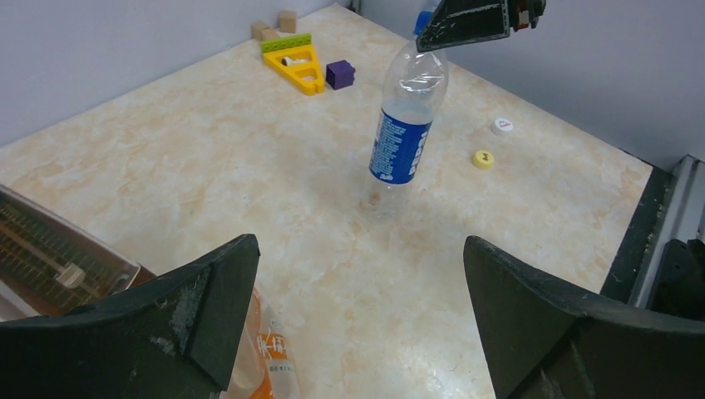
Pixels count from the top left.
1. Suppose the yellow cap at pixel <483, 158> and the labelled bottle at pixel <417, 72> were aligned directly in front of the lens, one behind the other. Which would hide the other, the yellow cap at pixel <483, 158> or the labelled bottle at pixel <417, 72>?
the labelled bottle
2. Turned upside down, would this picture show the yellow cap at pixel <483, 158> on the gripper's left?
yes
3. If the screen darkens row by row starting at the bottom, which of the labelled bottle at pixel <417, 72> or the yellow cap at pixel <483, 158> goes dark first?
the yellow cap
